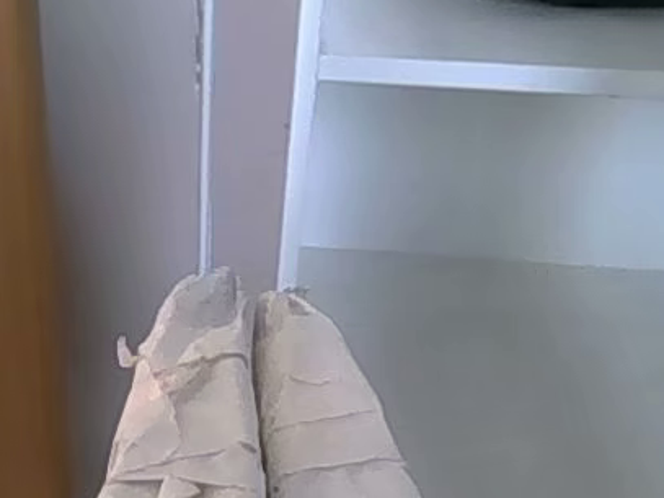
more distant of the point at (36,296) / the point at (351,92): The point at (351,92).
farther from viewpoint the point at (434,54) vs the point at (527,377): The point at (527,377).
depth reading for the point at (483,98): 1.29 meters.
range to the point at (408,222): 1.38 meters.
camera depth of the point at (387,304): 1.31 meters.
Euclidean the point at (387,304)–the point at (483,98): 0.26 meters.
